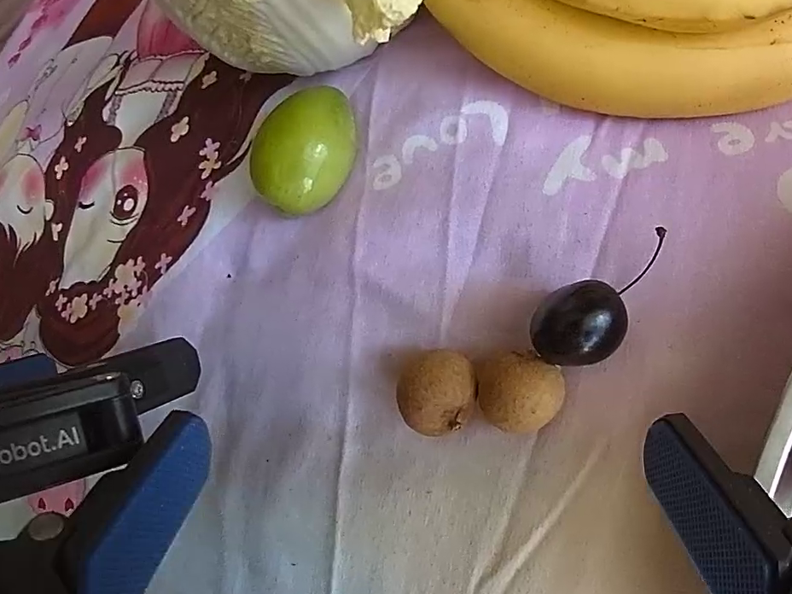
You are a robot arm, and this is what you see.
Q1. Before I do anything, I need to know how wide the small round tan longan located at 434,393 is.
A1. 2.3 cm

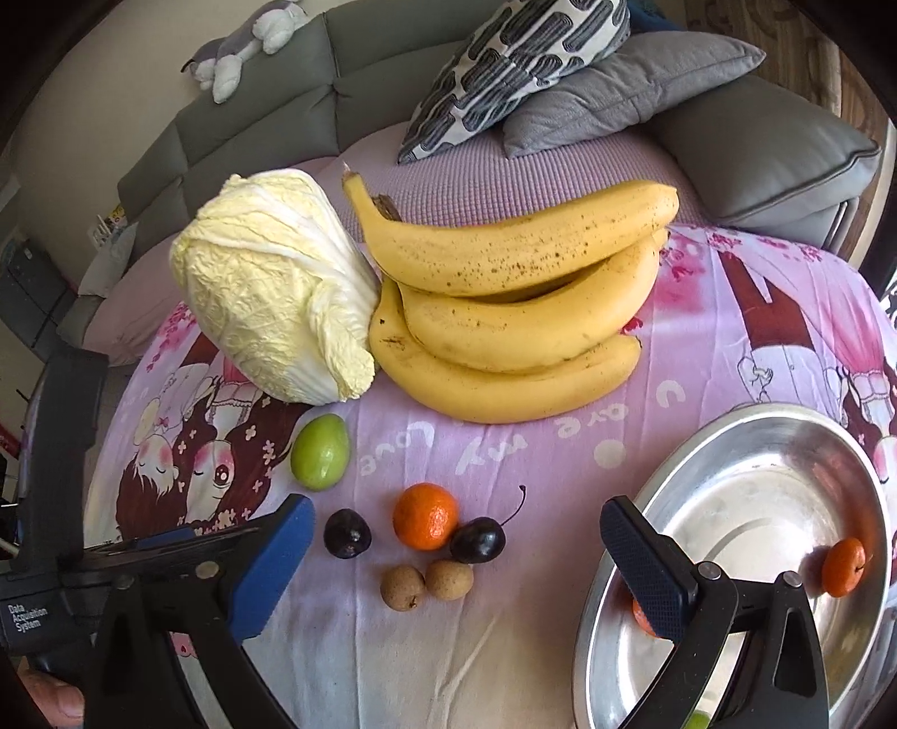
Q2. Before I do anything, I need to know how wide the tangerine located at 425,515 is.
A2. 3.2 cm

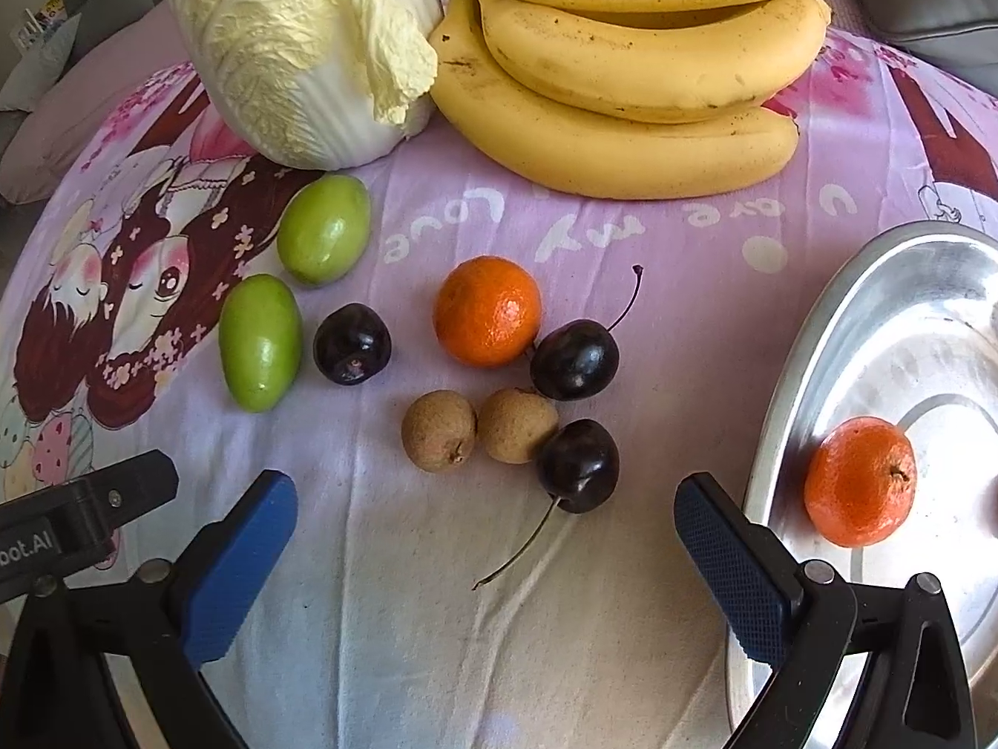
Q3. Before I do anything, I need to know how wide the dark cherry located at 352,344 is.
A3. 2.8 cm

